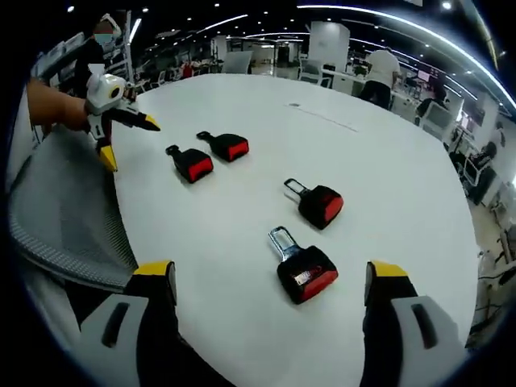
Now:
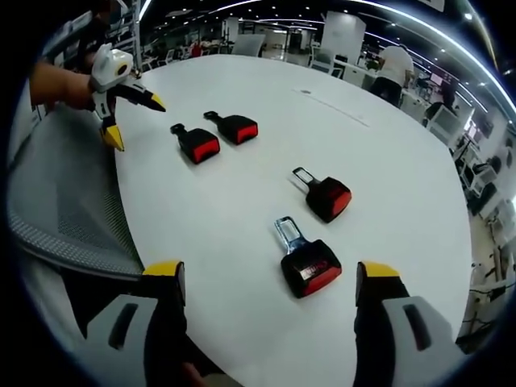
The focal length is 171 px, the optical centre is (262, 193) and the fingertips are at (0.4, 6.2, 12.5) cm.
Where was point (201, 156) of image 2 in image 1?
[196, 175]
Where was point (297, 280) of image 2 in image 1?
[293, 286]
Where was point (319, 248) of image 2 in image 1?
[313, 254]
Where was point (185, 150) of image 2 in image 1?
[181, 170]
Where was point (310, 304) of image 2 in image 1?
[309, 308]
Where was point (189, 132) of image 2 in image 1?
[183, 153]
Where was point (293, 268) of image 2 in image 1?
[289, 275]
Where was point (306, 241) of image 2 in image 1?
[300, 248]
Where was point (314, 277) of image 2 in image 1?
[310, 282]
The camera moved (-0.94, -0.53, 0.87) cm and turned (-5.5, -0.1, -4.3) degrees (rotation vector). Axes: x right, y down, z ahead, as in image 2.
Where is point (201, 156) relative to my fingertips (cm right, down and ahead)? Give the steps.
Match in image 1: (196, 175)
Lens distortion: small
Corrected for the turn = (196, 175) rotated by (5.5, 0.1, 4.3) degrees = (197, 153)
Shift in x = 197 − 201 = -4 px, too small to triangulate
Depth by eye ≈ 25.2 cm
Right of the camera ≈ -9.5 cm
Down from the camera ≈ -5.7 cm
Offset = (right, down, depth) − fingertips = (-9.5, -5.7, 25.2) − (0.4, 6.2, 12.5) = (-9.9, -11.9, 12.7) cm
Would the fingertips close on that exact spot? no
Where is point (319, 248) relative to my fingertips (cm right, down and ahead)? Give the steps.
Match in image 1: (313, 254)
Lens distortion: too large to triangulate
Depth by eye ≈ 15.8 cm
Right of the camera ≈ 5.7 cm
Down from the camera ≈ 5.6 cm
Offset = (right, down, depth) − fingertips = (5.7, 5.6, 15.8) − (0.4, 6.2, 12.5) = (5.3, -0.6, 3.3) cm
Would the fingertips close on that exact spot? no
